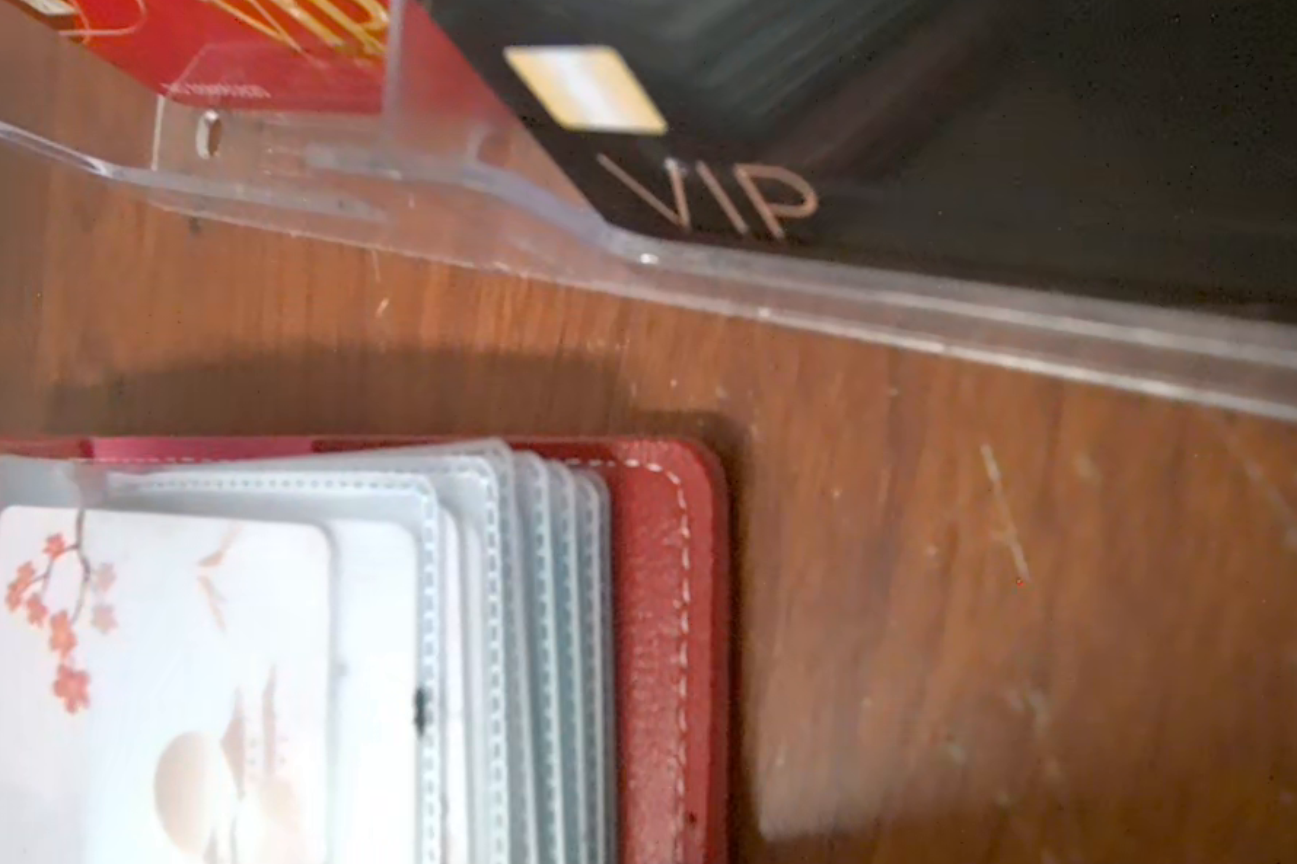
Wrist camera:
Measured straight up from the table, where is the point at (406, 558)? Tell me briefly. Its height is 0.022 metres.
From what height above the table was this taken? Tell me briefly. It's 0.083 metres up.
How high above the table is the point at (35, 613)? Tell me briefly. It's 0.033 metres up.
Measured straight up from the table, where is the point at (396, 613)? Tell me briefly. Its height is 0.023 metres.
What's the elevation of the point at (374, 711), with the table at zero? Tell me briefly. It's 0.023 metres up.
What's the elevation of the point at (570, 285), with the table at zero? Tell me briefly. It's 0.000 metres up.
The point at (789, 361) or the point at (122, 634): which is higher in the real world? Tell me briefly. The point at (122, 634) is higher.
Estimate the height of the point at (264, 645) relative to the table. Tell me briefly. It's 0.026 metres up.
